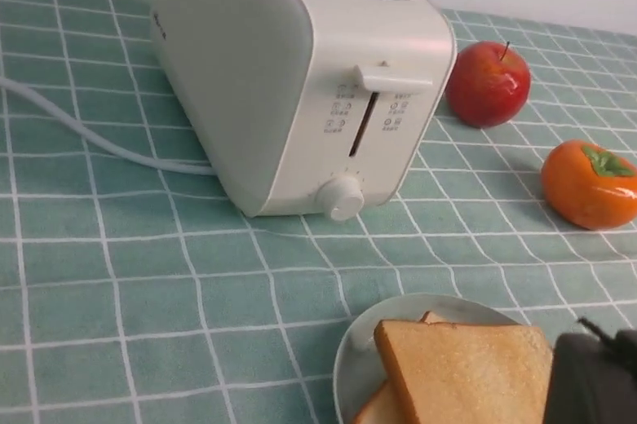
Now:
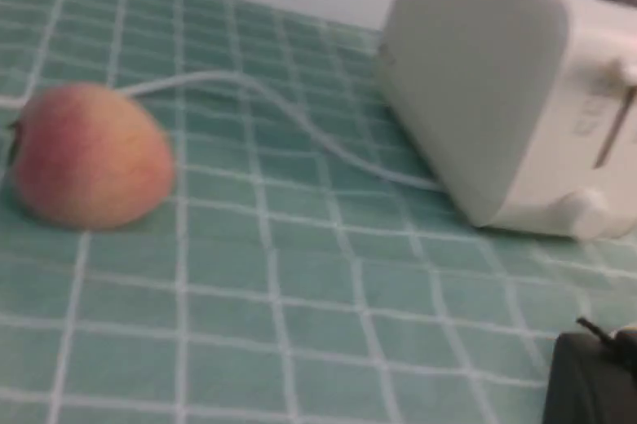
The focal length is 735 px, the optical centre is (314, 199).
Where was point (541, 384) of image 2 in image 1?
[292, 381]
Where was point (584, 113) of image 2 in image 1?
[333, 114]
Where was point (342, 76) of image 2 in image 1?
[118, 37]
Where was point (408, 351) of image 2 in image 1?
[164, 377]
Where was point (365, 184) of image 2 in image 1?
[135, 181]
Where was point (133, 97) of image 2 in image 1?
out of view
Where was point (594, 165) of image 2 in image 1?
[349, 154]
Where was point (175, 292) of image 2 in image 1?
out of view
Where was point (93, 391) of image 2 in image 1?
out of view
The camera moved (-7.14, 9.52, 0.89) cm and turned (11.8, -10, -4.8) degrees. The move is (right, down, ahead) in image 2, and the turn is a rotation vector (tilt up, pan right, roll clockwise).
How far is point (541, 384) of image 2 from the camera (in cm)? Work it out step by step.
In image 1: (292, 381)
Lens distortion: small
Corrected for the turn = (292, 381) rotated by (-11.8, 10, 4.8) degrees = (401, 558)
Shift in y = 558 − 384 = 174 px
Pixels from centre = 558 − 199 = 359 px
Depth = (focal length × move down − pixels from centre × move ahead) / shift = (735 × 9.52 − 359 × 0.89) / 174 = (6997.2 − 319.51) / 174 = 6677.69 / 174 = 38.4 cm
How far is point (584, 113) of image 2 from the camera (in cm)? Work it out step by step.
In image 1: (333, 114)
Lens distortion: small
Corrected for the turn = (333, 114) rotated by (-11.8, 10, 4.8) degrees = (464, 273)
Shift in y = 273 − 113 = 160 px
Pixels from centre = 273 − 199 = 74 px
Depth = (focal length × move down − pixels from centre × move ahead) / shift = (735 × 9.52 − 74 × 0.89) / 160 = (6997.2 − 65.86) / 160 = 6931.34 / 160 = 43.3 cm
